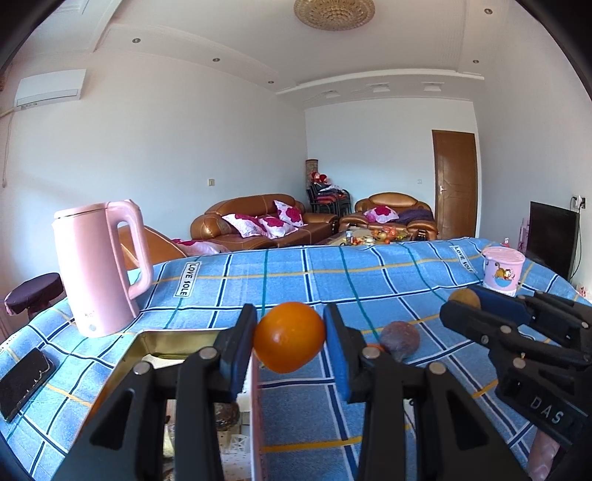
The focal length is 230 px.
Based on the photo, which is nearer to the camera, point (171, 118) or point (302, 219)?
point (171, 118)

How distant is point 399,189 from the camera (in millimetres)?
3756

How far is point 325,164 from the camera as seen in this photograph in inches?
172.12

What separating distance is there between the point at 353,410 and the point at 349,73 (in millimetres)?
4131

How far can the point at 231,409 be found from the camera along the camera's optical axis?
0.15 m

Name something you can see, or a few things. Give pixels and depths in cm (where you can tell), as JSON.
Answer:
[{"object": "blue checked cloth", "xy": [296, 281], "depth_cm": 40.8}, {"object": "pink tin box", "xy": [255, 407], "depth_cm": 14.2}, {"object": "dark phone", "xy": [23, 383]}, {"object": "pink kettle", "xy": [97, 270], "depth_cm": 26.2}, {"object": "kiwi", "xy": [463, 299], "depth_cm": 11.3}, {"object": "purplish fruit", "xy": [400, 339], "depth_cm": 21.3}]

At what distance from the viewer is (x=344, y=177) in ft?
13.90

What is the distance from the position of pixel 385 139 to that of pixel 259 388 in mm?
4525

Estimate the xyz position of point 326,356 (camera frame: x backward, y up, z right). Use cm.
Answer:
(-24.7, -12.3, 4.3)

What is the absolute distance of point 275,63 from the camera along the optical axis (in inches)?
96.39

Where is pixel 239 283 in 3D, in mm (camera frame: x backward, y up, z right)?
(-407, -56, -92)

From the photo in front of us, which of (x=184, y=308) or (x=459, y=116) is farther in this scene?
(x=459, y=116)

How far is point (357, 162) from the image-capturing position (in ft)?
13.24

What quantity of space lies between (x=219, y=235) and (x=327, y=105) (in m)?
3.67

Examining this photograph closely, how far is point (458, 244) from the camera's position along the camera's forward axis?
46.7 cm

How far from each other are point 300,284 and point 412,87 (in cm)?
430.2

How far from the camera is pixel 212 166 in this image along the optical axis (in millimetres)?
2643

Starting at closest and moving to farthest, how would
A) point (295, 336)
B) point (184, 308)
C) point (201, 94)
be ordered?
point (295, 336) → point (184, 308) → point (201, 94)
